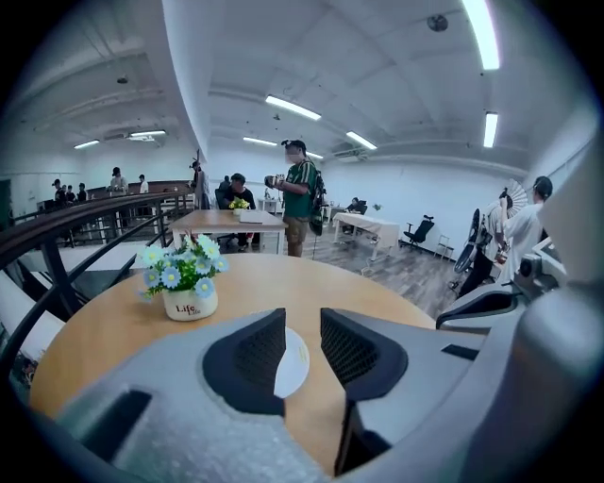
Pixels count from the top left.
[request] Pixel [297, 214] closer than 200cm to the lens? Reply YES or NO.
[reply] YES
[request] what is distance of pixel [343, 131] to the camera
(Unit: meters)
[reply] 3.800m
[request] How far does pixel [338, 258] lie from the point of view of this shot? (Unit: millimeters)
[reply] 2629mm
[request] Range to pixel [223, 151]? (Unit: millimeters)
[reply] 4615mm
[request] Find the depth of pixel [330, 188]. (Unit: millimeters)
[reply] 6495mm
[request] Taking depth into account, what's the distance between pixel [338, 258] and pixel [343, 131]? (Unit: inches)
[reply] 157.8in
